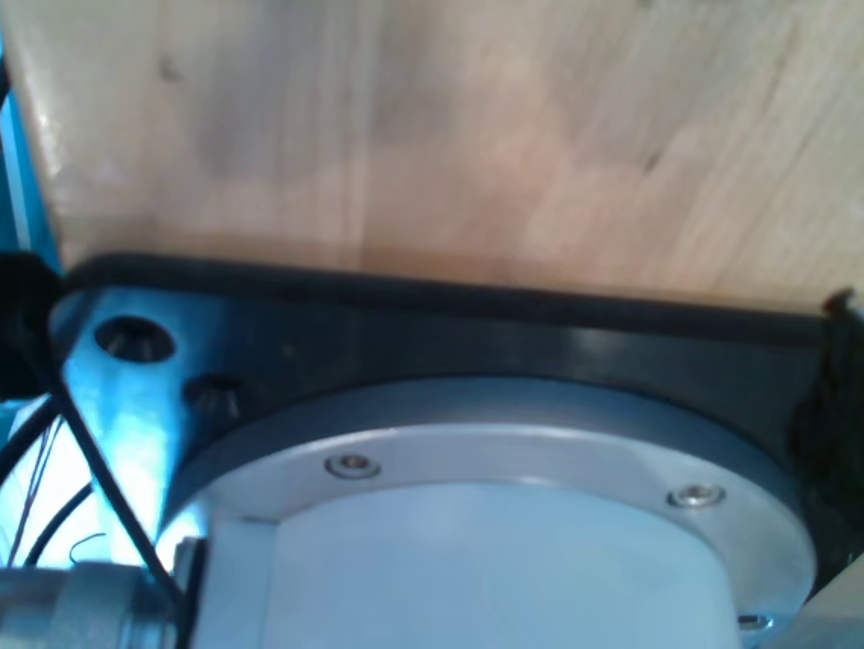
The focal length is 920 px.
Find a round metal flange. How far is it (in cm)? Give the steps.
Pixel: (646, 455)
Opposite edges: (247, 425), (805, 531)
Apparent size = √((805 − 247)² + (531 − 425)²) = 568 px
Actual size ≈ 9.3 cm
Distance from the camera = focal length × actual size / apparent size = 920 × 9.3 / 568 = 15.1 cm
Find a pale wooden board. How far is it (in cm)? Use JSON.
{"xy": [606, 105], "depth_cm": 11.0}
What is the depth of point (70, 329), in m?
0.14
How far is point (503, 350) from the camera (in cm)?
13.7
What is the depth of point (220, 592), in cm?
14.6
